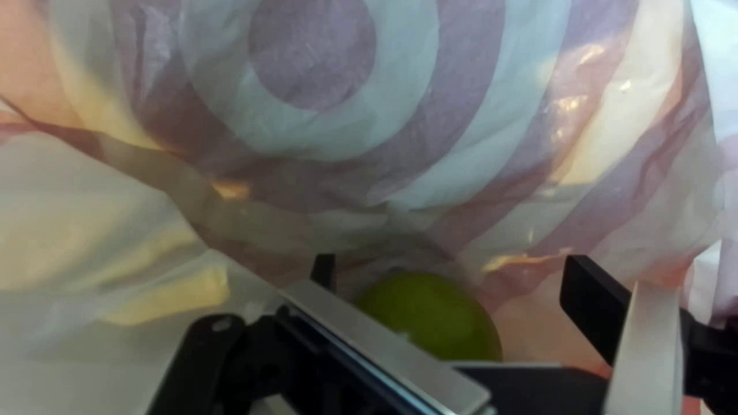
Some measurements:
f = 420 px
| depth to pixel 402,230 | 18cm. |
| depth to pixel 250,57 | 14cm. |
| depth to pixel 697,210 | 18cm. |
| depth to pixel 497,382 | 9cm. |
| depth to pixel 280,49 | 14cm. |
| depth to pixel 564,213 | 18cm. |
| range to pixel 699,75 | 15cm. |
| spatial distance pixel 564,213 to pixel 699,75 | 7cm. |
